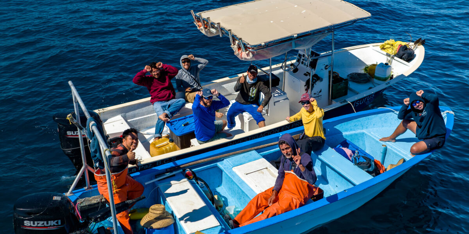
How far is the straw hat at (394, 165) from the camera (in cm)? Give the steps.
Edge pixels: (386, 168), (404, 159)
True size: about 40.3 cm
Size in pixels = sqrt((404 - 386)^2 + (168 - 159)^2) = 20 px
Focal length: about 370 px
Depth = focal length * true size / size in pixels = 370 * 40.3 / 20 = 745.5 cm
